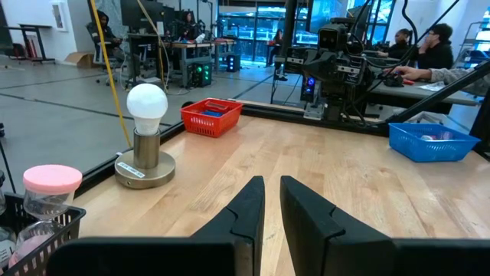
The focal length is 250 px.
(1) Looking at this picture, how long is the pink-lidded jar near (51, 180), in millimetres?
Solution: 50
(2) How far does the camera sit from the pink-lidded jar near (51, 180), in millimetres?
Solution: 218
